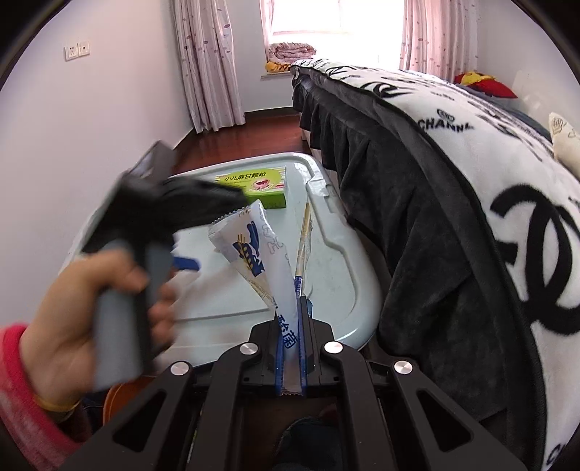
Is the spot at x=212, y=268 at a shallower depth than the spot at x=305, y=383? Nope.
Say the depth of the spot at x=290, y=144. Approximately 130.3 cm.
Give an estimate of the distance between the spot at x=212, y=268 and the spot at x=305, y=383. Approximately 23.6 cm.
Compare the depth of the spot at x=234, y=338 and the spot at x=103, y=269; which is closer to the camera? The spot at x=103, y=269.
Judging by depth only, is the spot at x=134, y=187 nearer to the viewer than the spot at x=301, y=196? Yep.
Kindly provide the distance between the spot at x=290, y=144 and the spot at x=301, y=196. Approximately 111.2 cm.
